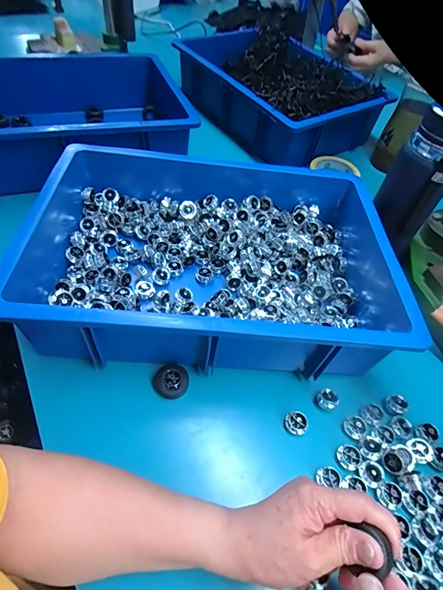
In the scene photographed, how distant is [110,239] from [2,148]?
26.4cm

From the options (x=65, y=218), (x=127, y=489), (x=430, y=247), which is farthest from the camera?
(x=430, y=247)

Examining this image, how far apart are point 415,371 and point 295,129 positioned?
48.1 cm

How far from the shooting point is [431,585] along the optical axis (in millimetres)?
305

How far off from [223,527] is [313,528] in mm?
69

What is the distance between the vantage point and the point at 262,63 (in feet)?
2.772

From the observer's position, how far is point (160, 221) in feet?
1.840

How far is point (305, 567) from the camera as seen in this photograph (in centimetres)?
23.9

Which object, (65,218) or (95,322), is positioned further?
(65,218)

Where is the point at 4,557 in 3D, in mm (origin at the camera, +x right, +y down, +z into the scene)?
(-158, 192, 251)

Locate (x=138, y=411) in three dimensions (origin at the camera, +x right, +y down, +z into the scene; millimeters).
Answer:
(-95, 134, 396)

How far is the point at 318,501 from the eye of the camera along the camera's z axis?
25.8 centimetres

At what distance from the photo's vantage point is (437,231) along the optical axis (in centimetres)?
58.0

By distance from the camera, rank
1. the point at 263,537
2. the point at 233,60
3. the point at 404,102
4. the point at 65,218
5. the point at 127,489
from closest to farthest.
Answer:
the point at 263,537 < the point at 127,489 < the point at 65,218 < the point at 404,102 < the point at 233,60

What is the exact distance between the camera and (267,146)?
2.422 ft

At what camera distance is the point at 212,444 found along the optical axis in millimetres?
373

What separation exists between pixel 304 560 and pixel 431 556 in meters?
0.170

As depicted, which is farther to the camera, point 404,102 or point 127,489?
point 404,102

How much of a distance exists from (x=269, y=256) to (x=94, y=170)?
0.309m

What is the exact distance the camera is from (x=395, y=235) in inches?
20.75

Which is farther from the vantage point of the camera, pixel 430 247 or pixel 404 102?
pixel 404 102

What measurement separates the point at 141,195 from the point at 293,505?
492 mm

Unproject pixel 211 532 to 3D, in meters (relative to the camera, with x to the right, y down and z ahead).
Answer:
(-0.008, 0.183, 0.265)
